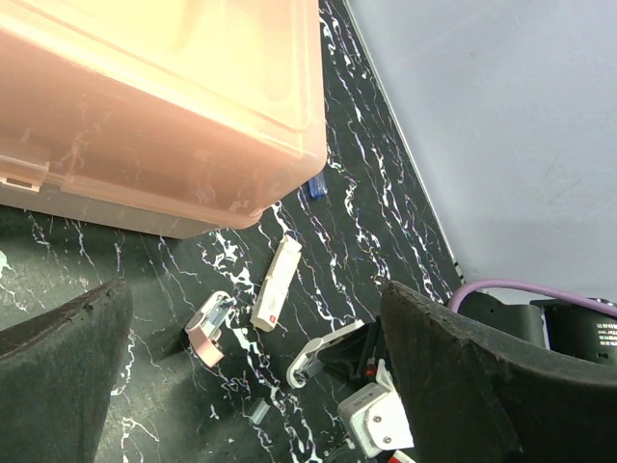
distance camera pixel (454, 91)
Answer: 0.832 m
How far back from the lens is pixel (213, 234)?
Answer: 0.469 m
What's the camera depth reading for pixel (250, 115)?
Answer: 0.256 m
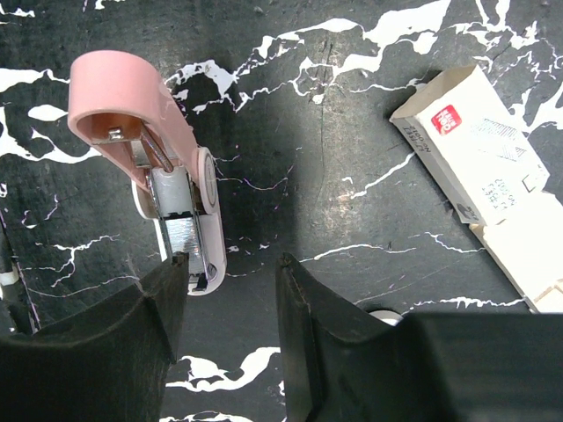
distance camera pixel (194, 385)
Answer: 0.195 m
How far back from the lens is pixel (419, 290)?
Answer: 0.181 m
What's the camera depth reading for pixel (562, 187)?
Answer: 0.167 m
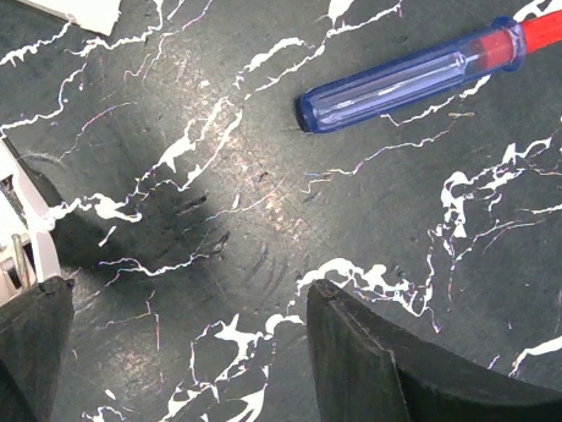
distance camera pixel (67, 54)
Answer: 0.214 m
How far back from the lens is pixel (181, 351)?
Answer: 0.240 m
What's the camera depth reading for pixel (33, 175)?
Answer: 0.217 m
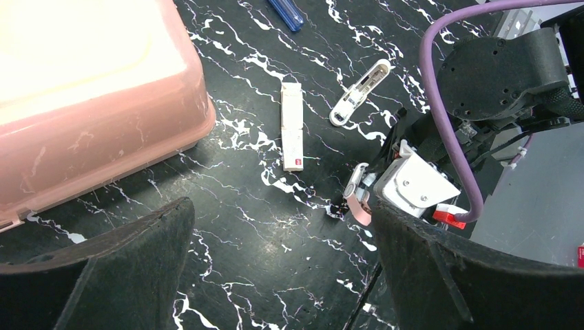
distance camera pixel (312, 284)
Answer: 0.405 m
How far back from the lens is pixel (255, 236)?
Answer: 0.392 m
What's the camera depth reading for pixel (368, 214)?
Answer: 0.366 m
